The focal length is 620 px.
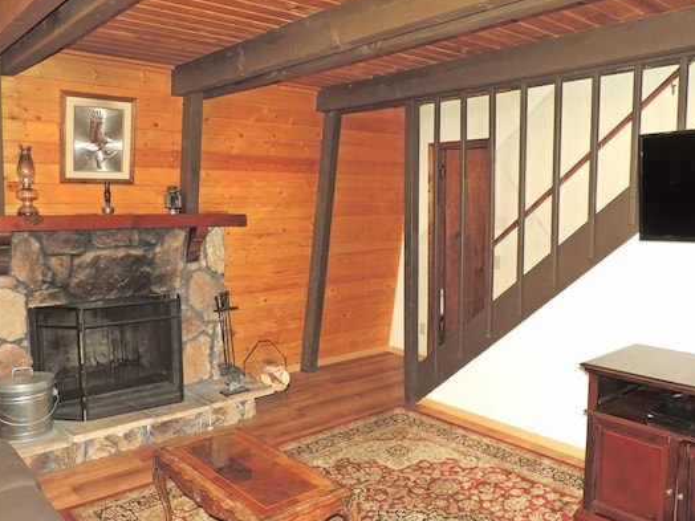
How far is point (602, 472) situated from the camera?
9.23 ft

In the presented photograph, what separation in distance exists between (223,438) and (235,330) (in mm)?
2240

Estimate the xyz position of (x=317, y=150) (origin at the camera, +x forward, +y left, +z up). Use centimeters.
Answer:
(523, 25, 93)

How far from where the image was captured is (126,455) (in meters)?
3.72

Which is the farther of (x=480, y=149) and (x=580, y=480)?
(x=480, y=149)

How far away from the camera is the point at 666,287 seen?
3.24m

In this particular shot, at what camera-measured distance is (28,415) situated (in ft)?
11.5

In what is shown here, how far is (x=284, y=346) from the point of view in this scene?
215 inches

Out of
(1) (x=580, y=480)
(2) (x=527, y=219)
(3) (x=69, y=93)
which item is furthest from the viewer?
(2) (x=527, y=219)

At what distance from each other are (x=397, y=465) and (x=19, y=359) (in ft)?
7.63

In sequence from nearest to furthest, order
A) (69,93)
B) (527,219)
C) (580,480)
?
(580,480), (69,93), (527,219)

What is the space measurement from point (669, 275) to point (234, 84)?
9.25ft

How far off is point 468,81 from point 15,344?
10.4 ft

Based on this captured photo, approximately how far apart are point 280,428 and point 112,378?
45.6 inches

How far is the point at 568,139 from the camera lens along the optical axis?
14.0ft

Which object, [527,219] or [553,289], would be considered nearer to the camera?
[553,289]

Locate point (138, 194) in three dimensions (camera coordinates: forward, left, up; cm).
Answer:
(432, 143, 46)

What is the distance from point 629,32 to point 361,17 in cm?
141

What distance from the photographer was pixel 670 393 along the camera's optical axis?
2.90 metres

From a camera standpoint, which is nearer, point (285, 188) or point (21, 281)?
point (21, 281)

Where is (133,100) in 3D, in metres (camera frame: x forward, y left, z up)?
(4.14, 1.41, 1.06)

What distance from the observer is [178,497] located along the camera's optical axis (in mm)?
3187

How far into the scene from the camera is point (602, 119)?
13.2 feet
